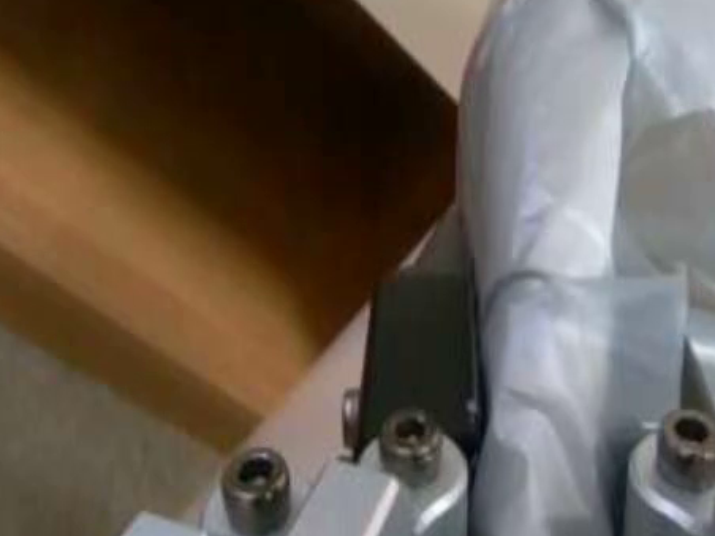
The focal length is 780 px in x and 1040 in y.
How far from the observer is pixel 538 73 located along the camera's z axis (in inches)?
4.76

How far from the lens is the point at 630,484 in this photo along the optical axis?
95 millimetres

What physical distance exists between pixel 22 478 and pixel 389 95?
378 millimetres

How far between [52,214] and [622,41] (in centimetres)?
37.1

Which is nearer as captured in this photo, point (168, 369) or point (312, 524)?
point (312, 524)

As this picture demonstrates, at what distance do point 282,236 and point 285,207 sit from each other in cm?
1.9

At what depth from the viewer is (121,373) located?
0.467 metres

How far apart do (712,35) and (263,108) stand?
465 millimetres

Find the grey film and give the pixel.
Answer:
[579,340]

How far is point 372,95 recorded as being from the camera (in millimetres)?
667

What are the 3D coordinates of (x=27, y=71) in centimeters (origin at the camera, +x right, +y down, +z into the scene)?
(-18.4, -8.3, 45.2)

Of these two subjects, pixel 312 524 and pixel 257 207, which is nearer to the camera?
pixel 312 524

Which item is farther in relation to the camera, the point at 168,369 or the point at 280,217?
the point at 280,217

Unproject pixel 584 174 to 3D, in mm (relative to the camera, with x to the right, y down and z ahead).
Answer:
(34, -11, 114)

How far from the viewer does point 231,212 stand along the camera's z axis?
515 mm

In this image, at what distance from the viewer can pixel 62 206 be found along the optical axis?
1.434 feet

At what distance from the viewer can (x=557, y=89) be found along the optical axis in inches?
4.70

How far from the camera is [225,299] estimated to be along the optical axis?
0.487m
